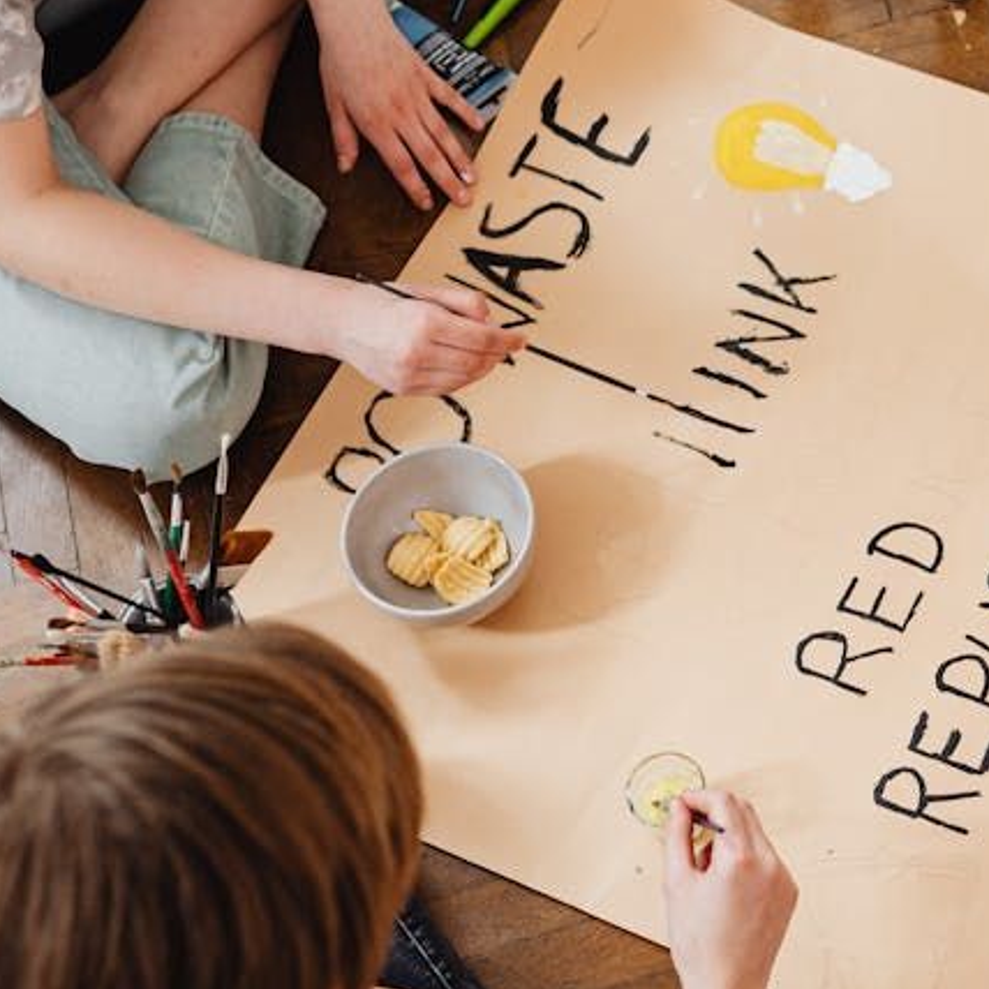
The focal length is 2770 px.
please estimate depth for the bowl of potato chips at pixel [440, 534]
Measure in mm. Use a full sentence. Looking through the camera, the bowl of potato chips at pixel [440, 534] is about 1784 mm away.
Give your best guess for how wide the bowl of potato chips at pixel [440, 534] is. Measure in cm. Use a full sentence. The physical width of the bowl of potato chips at pixel [440, 534] comes out to 12.6 cm.
